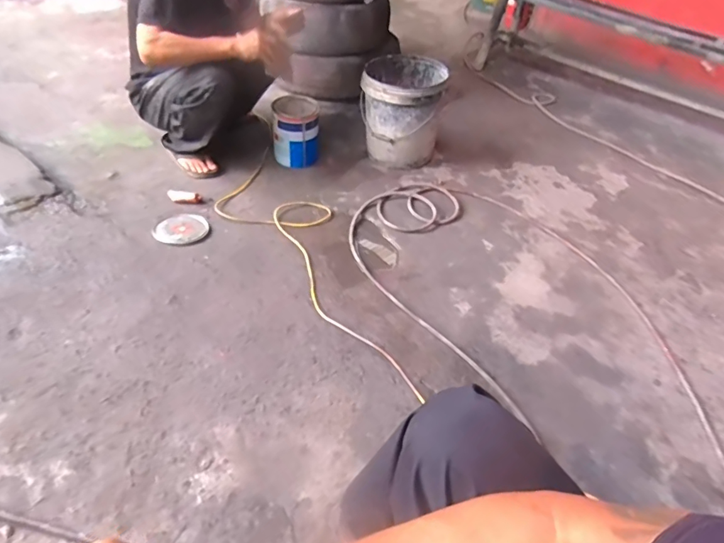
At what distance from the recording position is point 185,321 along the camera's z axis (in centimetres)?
112.2

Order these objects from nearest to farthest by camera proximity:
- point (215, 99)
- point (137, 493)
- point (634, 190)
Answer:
1. point (137, 493)
2. point (215, 99)
3. point (634, 190)

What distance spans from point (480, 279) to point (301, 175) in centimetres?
74.5

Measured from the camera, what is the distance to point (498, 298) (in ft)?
4.165

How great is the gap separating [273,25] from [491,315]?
1.157 meters

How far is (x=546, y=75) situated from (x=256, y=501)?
2260mm

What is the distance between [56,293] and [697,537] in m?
1.307

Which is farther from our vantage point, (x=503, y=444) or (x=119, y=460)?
(x=119, y=460)

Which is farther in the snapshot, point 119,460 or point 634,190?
point 634,190

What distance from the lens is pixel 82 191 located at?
1.459 metres

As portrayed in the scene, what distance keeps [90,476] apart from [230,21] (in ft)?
4.638

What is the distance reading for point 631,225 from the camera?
1.513 m

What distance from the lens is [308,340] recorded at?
1130 millimetres

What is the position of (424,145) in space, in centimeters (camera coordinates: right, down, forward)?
(22.3, -45.0, 165.0)

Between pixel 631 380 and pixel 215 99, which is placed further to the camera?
pixel 215 99

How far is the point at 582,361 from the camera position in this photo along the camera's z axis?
1.137 metres

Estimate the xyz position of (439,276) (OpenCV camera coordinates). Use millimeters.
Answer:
(220, 15, 1309)

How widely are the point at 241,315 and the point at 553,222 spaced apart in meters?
1.018

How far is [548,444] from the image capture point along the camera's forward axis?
1.001 m

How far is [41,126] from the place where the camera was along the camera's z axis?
5.747 ft

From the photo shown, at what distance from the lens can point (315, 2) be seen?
5.840 feet

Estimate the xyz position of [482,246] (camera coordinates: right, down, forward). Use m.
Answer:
(0.372, -0.076, 1.422)

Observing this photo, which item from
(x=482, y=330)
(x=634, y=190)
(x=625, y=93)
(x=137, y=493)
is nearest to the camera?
(x=137, y=493)
